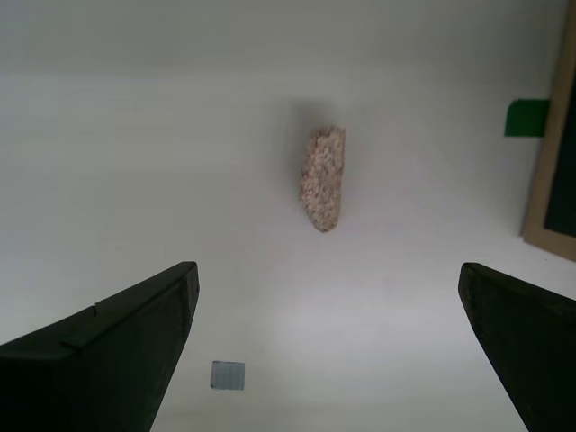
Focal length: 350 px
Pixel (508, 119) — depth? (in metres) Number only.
0.242

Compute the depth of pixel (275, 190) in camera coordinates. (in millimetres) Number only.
243

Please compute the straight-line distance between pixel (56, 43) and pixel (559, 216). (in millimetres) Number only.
336

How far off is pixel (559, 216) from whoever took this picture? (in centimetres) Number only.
22.8

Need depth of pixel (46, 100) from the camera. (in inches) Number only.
8.7

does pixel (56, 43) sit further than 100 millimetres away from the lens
yes

